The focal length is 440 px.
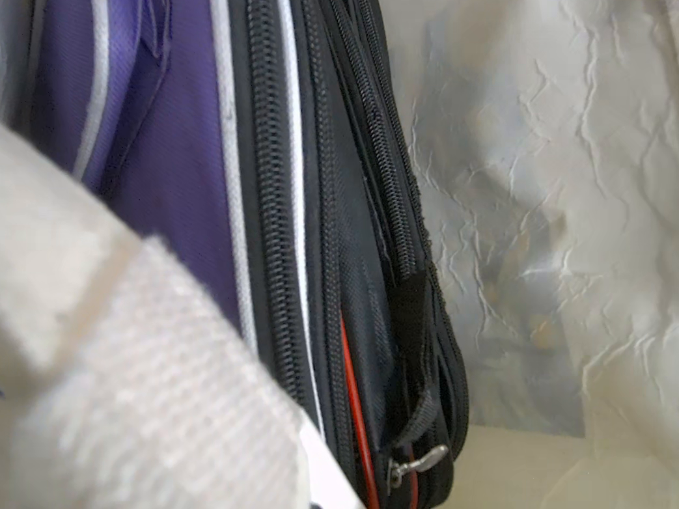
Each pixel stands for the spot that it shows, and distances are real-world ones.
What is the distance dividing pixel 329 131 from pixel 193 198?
42 millimetres

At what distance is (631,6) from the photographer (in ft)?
0.67

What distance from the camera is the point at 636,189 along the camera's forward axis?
8.65 inches

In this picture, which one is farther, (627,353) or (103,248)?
(627,353)

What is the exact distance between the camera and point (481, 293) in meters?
0.27

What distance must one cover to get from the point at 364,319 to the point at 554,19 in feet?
0.54

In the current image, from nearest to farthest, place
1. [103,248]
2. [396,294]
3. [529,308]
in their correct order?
1. [103,248]
2. [396,294]
3. [529,308]

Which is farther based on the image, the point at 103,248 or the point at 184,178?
the point at 184,178

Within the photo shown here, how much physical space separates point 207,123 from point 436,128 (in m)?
0.18

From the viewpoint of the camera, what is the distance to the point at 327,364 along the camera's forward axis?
12.3cm

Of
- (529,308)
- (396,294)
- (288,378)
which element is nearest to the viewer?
(288,378)

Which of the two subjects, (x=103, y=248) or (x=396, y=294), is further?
(x=396, y=294)

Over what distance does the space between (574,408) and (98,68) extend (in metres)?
0.27

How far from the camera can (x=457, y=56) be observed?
9.86 inches

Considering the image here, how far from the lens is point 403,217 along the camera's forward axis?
18.6 centimetres

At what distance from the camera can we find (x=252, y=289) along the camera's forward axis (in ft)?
0.36

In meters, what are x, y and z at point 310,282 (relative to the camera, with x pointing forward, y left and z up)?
(0.119, 0.008, -0.007)

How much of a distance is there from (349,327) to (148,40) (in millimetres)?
102

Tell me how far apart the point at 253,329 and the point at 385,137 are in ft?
0.36

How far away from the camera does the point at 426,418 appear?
6.40 inches

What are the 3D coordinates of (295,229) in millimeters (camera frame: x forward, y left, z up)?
(115, 12, 6)

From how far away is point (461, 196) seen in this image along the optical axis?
0.27 m

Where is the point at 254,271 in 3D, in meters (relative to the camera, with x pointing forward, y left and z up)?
(0.109, 0.022, -0.004)
